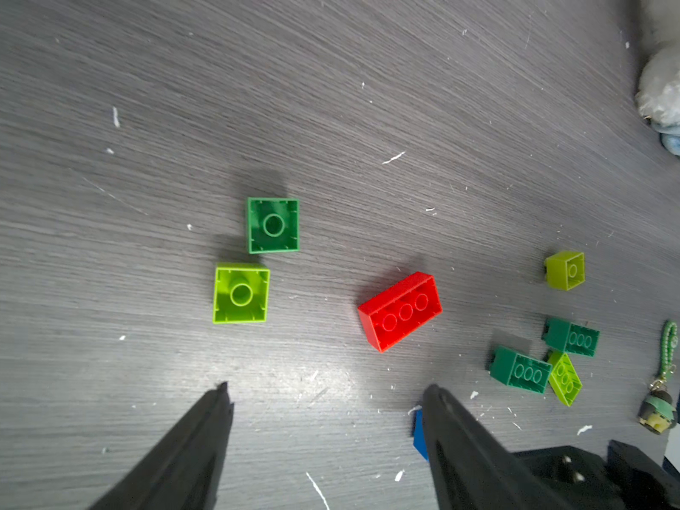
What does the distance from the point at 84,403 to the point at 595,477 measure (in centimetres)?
30.1

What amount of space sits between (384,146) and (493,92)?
0.13 m

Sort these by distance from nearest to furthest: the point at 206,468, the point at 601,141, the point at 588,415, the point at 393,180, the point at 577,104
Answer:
the point at 206,468 → the point at 393,180 → the point at 577,104 → the point at 601,141 → the point at 588,415

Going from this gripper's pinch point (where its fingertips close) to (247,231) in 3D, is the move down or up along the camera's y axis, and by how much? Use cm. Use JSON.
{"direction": "up", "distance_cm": 6.1}

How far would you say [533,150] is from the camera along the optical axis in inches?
11.94

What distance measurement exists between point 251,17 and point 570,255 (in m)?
0.36

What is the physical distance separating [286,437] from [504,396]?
0.813 feet

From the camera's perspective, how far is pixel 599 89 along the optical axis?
0.34 m

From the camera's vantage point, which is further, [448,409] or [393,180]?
[393,180]

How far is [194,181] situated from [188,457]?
0.14 metres

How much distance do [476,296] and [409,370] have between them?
0.10 m

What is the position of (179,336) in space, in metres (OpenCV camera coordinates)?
(-0.103, 0.049, 0.177)

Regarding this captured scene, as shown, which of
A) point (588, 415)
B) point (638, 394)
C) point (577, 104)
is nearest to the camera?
point (577, 104)

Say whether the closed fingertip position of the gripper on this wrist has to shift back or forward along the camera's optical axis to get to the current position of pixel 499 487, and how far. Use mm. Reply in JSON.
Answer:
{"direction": "back", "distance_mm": 37}

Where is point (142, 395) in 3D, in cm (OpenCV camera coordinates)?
(-12.4, 8.2, 17.2)

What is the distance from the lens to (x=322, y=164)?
205mm

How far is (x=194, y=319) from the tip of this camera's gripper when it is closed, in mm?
121

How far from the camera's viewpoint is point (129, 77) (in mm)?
149

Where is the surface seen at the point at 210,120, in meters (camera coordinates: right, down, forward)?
(-0.081, -0.079, 0.169)

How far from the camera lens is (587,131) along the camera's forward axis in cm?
34.1

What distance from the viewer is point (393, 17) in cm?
21.5

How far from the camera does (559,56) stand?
0.30 metres

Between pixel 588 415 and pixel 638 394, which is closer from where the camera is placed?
pixel 588 415

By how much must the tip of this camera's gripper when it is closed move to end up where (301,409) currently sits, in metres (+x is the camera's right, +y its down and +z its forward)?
(-0.024, 0.064, 0.126)

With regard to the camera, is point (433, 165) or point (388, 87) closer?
point (388, 87)

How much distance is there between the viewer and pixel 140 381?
170 mm

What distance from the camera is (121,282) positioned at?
15.9cm
